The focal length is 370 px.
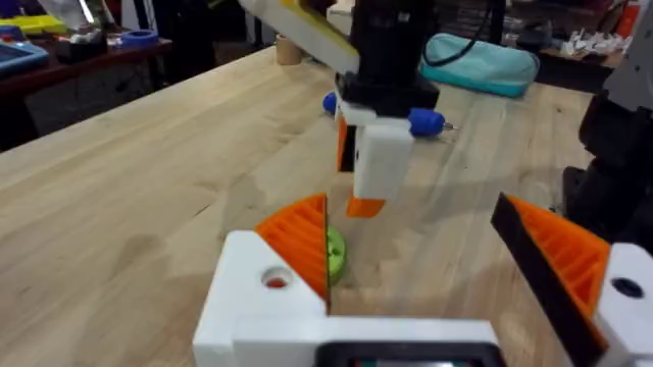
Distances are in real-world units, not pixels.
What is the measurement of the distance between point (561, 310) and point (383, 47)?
177mm

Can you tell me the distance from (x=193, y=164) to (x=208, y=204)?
0.309 ft

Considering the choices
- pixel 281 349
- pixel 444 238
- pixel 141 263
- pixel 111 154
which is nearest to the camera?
pixel 281 349

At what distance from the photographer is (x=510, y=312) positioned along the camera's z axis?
13.25 inches

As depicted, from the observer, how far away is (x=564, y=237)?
12.9 cm

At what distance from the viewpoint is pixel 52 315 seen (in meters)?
0.309

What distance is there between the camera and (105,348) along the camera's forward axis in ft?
0.946

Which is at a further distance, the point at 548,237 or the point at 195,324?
the point at 195,324

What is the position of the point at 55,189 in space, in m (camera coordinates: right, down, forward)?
(-0.321, 0.002, 0.445)

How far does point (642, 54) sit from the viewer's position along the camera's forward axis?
310 millimetres

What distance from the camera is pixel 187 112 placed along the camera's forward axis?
2.081 ft

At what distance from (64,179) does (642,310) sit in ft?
1.793

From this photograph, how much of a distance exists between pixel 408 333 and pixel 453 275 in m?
0.312

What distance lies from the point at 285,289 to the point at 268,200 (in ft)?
1.155

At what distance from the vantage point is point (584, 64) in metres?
1.005

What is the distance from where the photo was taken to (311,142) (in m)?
0.574

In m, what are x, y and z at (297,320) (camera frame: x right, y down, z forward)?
(-0.006, 0.032, 0.088)

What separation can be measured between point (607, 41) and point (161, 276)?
150.7cm

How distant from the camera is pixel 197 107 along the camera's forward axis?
0.651 m

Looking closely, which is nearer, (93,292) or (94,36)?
(93,292)

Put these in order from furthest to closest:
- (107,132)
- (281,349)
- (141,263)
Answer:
(107,132) > (141,263) > (281,349)

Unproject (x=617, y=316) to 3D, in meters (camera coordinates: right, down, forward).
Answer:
(0.076, 0.033, 0.095)

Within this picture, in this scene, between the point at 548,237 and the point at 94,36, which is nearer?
the point at 548,237
